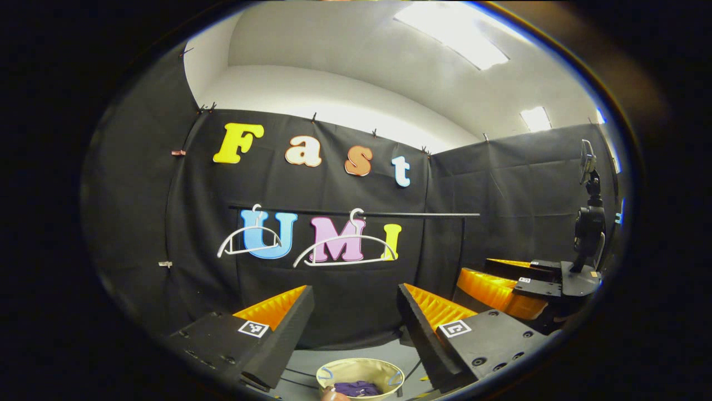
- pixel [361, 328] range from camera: 98.3 cm.
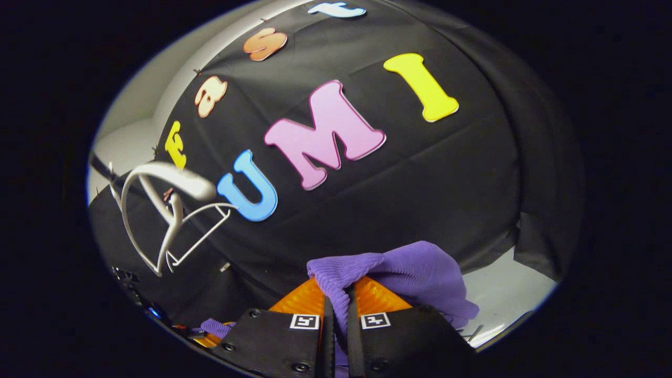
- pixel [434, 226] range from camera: 48.3 cm.
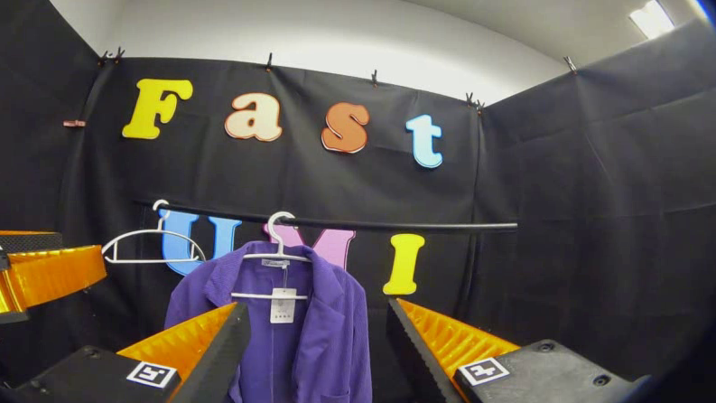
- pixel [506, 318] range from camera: 96.6 cm.
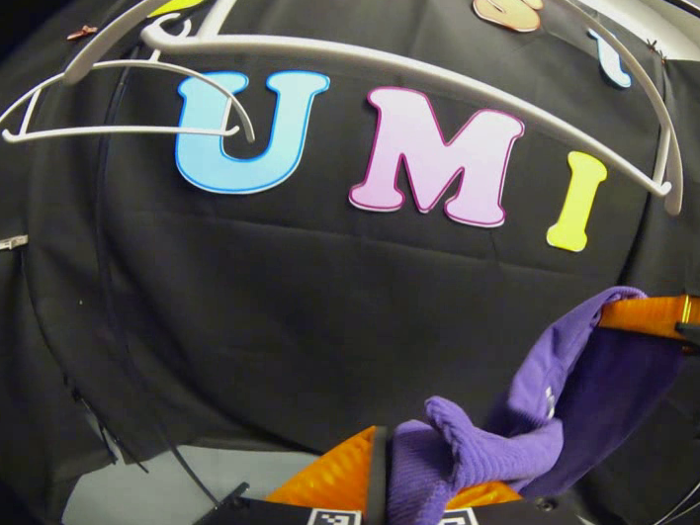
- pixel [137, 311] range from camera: 66.8 cm.
